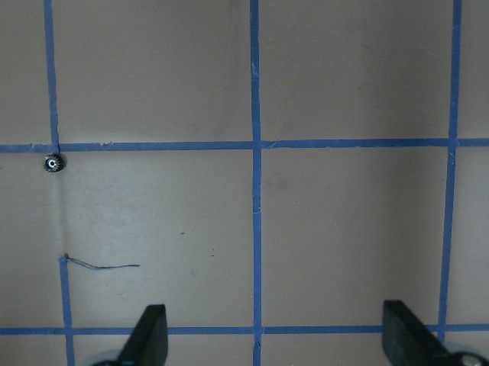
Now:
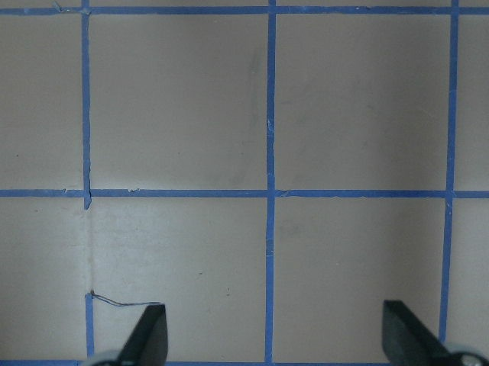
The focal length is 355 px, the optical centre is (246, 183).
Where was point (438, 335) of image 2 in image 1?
[438, 296]
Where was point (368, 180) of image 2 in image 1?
[363, 128]
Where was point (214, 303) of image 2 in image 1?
[198, 265]
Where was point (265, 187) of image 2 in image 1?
[250, 138]
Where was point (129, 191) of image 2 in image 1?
[101, 144]
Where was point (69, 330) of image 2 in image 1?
[43, 296]
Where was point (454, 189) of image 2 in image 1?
[458, 137]
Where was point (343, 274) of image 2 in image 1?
[336, 232]
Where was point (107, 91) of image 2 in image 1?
[73, 33]
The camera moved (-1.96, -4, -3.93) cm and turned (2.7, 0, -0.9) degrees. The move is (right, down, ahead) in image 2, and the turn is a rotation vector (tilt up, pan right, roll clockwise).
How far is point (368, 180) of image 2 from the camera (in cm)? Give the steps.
Match in image 1: (363, 128)
Lens distortion: small
Without the rotation = (363, 128) rotated by (-2.7, 0, 0.9) degrees = (363, 147)
Parallax in y = 147 − 180 = -33 px
Pixels from centre = 147 − 183 = -36 px
Depth = (focal length × move down − pixels from centre × move ahead) / parallax = (355 × (-4) − (-36) × (-3.93)) / (-33) = (-1420 − 141.48) / (-33) = -1561.48 / (-33) = 47.3 cm
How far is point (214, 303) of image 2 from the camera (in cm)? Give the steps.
Match in image 1: (198, 265)
Lens distortion: small
Without the rotation = (198, 265) rotated by (-2.7, 0, 0.9) degrees = (196, 282)
Parallax in y = 282 − 303 = -21 px
Pixels from centre = 282 − 183 = 99 px
Depth = (focal length × move down − pixels from centre × move ahead) / parallax = (355 × (-4) − 99 × (-3.93)) / (-21) = (-1420 − (-389.07)) / (-21) = -1030.93 / (-21) = 49.1 cm
